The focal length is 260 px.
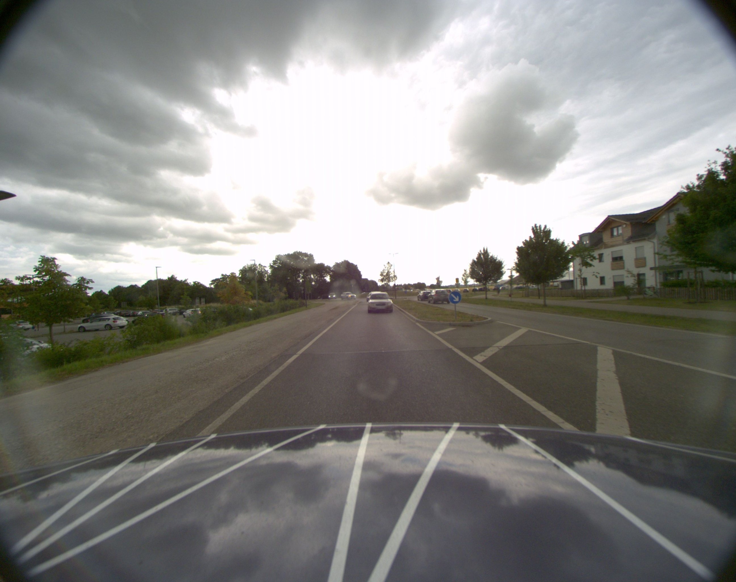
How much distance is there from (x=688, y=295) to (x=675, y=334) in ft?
64.8

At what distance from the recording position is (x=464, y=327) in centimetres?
1072

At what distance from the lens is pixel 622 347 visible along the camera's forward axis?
673cm

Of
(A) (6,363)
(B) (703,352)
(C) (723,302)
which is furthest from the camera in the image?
(C) (723,302)

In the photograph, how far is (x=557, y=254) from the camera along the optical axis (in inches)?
793

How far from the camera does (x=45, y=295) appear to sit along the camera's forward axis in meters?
10.0

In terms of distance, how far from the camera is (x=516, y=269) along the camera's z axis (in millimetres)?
22530

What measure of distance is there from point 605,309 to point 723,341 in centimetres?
1428

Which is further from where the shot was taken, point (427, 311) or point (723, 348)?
point (427, 311)

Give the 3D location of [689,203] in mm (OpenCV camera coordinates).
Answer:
(12362, -3467, 9992)

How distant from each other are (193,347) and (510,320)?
45.7ft

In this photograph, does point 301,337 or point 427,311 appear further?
point 427,311

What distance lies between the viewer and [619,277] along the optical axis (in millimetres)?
30277

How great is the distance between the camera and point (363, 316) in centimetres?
1682

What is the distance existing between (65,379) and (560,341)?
13093 millimetres

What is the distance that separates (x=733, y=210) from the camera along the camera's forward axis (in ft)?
29.5

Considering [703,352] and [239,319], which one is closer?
[703,352]

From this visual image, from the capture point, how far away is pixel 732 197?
912 centimetres

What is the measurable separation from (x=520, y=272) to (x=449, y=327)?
15.5 m

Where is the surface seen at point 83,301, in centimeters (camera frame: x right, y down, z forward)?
(-1180, 33, 1066)

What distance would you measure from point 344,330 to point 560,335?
7.77 meters

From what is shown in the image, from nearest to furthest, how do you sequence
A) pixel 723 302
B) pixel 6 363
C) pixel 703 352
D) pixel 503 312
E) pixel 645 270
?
pixel 703 352
pixel 6 363
pixel 503 312
pixel 723 302
pixel 645 270

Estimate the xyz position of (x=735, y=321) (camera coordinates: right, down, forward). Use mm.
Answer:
(16940, 1265, 11970)
